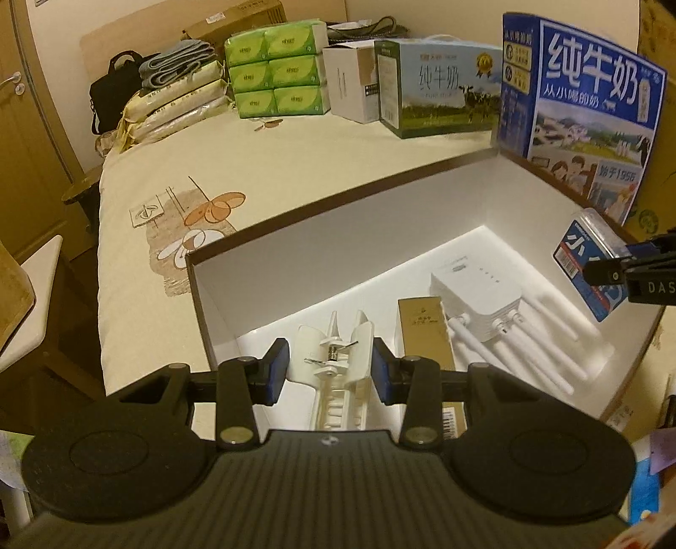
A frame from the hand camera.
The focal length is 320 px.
closer one (the surface at column 315, row 250, the surface at column 356, row 344)	The surface at column 356, row 344
closer one (the surface at column 416, row 51, the surface at column 325, row 8)	The surface at column 416, row 51
closer one (the surface at column 191, row 155, the surface at column 203, row 195)	The surface at column 203, row 195
distance between the surface at column 203, row 195 and the surface at column 194, row 115	527 mm
measured depth of the surface at column 194, row 115	850 mm
